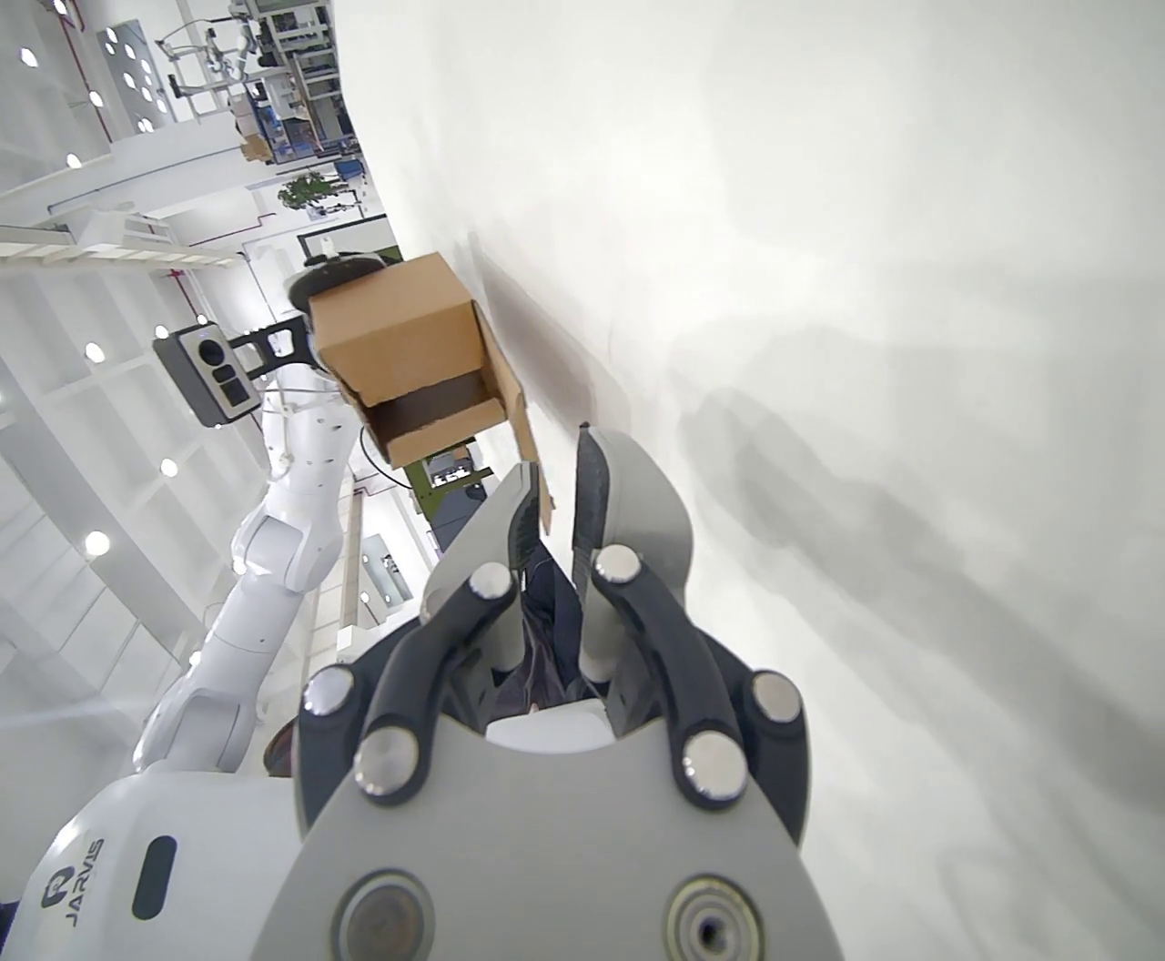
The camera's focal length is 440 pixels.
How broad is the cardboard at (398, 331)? 78mm
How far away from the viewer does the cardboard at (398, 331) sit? 215mm
